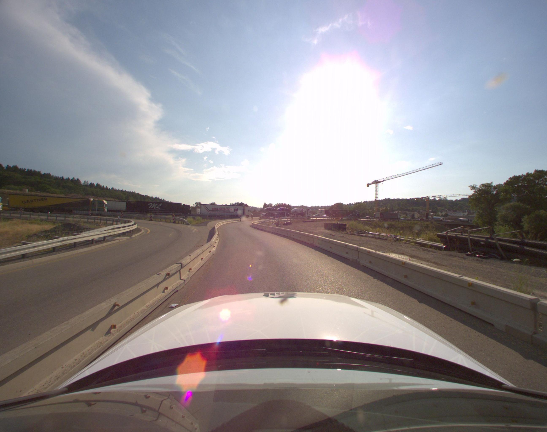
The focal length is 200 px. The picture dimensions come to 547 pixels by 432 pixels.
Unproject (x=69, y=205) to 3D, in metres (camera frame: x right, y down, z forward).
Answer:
(-50.58, -2.10, 49.91)

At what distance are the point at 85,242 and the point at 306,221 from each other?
191 ft

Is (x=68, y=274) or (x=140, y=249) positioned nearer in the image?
(x=68, y=274)

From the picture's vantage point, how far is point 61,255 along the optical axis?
8193mm

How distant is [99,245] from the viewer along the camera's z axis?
35.5ft

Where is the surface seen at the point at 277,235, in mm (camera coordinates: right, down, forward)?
(-15, 1570, 15330)

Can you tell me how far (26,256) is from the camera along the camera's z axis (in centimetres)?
833

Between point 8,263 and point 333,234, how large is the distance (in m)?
22.5

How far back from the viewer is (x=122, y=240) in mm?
13381

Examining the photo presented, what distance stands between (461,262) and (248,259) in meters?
9.13

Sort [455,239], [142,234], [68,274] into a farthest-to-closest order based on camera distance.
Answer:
[142,234] > [455,239] > [68,274]

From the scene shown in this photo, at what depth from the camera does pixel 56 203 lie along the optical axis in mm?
48735

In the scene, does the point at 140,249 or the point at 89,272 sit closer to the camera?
the point at 89,272

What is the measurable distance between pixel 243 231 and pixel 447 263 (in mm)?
15387

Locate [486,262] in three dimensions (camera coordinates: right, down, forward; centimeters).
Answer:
(907, 205, 888)

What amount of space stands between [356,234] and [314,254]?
54.9ft

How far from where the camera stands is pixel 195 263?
593 centimetres

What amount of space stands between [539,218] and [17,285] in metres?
127

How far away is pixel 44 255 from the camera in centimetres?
800

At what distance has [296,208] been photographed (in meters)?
79.3

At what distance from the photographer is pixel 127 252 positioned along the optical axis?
8.95 m

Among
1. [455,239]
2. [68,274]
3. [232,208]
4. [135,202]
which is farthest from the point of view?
[232,208]

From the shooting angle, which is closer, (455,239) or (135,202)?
(455,239)
